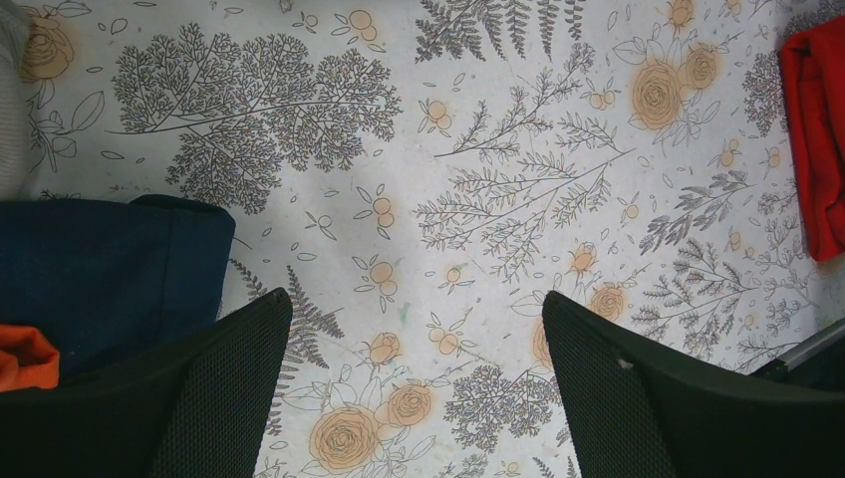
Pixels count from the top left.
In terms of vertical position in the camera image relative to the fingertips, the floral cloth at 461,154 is further up.
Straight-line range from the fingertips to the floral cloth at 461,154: 0.119 m.
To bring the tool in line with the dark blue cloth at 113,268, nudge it left.
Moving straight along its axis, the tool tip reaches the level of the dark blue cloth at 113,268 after 0.025 m.
